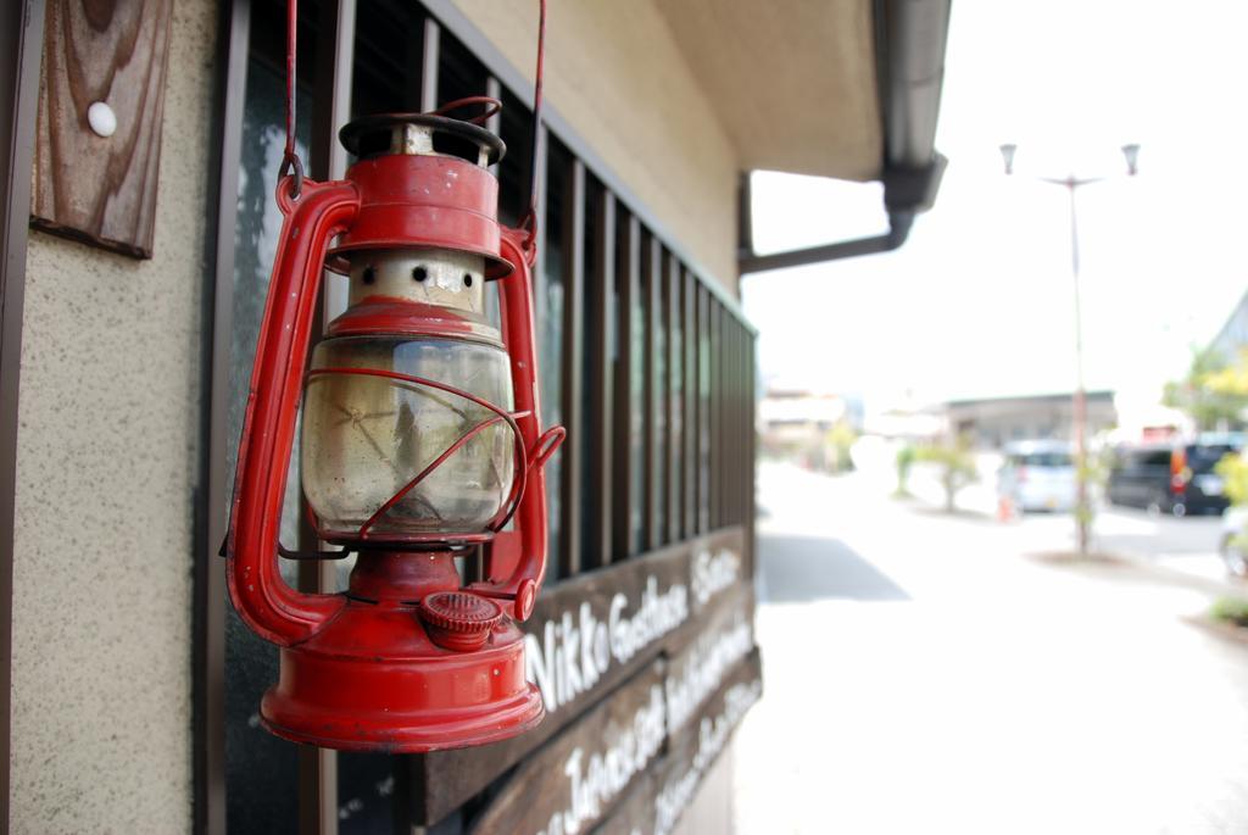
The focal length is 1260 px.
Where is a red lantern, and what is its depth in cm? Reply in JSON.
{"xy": [397, 450], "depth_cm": 47.5}
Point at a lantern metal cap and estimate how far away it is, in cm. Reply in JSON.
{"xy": [385, 124], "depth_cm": 48.9}
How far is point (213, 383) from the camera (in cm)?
59.6
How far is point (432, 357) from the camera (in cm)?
47.8
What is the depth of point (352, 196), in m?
0.485
